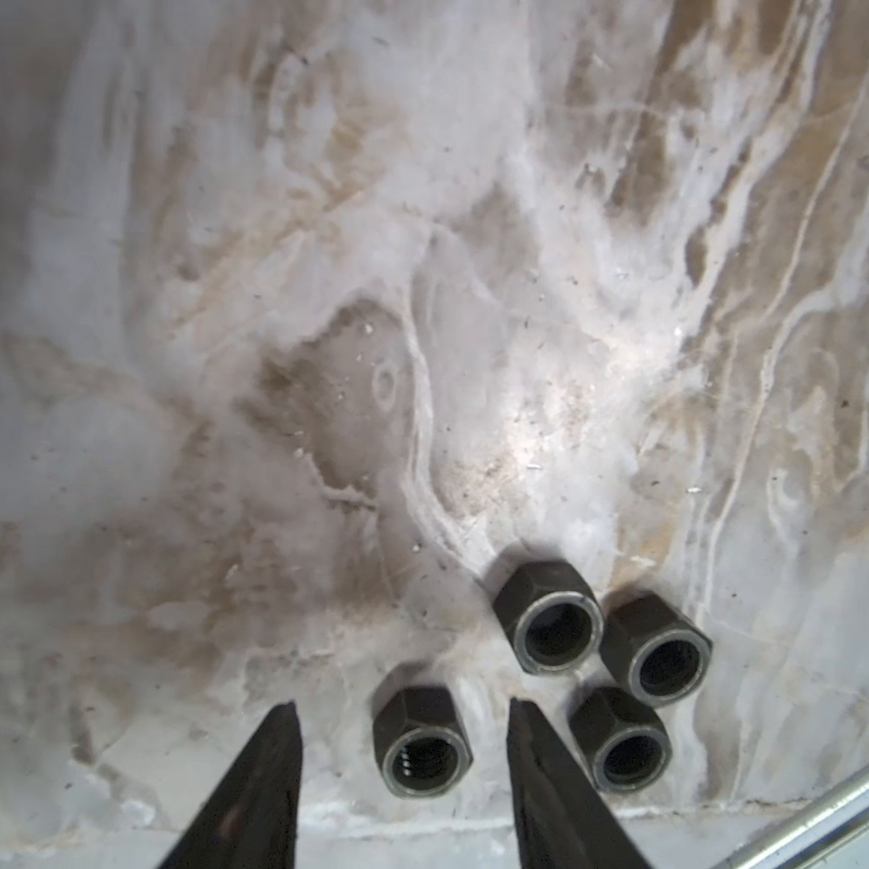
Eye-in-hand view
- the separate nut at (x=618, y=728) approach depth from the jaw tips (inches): 0.6
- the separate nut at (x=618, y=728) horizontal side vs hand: right
